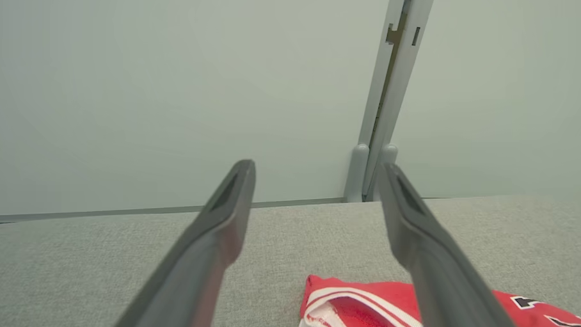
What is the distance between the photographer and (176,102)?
0.57 metres

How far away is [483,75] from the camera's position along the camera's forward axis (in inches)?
23.99

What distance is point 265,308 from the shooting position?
23.4cm

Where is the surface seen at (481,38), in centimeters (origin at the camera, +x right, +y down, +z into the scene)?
(36.4, -23.9, 56.6)

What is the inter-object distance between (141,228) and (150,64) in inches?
13.26

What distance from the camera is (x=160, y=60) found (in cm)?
52.7

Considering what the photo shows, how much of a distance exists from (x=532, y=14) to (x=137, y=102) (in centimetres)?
75.1

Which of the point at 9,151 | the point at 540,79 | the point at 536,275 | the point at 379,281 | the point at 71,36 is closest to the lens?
the point at 379,281

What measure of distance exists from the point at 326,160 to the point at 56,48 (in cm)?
52.0

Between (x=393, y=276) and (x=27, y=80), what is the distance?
2.043ft

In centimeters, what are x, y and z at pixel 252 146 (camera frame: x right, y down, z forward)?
(-7.7, -3.6, 64.4)

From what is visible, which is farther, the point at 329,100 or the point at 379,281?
the point at 329,100

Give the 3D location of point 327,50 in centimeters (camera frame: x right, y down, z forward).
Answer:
(6.6, -20.4, 55.5)

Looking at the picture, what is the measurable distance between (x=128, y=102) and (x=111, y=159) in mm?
130

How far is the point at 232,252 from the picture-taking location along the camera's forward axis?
0.277ft

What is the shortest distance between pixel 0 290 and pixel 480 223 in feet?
1.48

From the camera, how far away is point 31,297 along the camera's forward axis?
225 mm

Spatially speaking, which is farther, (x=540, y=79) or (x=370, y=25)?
(x=540, y=79)

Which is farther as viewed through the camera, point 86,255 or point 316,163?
point 316,163

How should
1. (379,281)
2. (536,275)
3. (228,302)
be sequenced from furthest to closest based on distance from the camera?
(536,275) > (379,281) > (228,302)

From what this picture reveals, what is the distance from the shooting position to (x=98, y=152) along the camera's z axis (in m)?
0.60

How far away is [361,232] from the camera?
1.043ft

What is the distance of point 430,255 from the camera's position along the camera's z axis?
73 mm
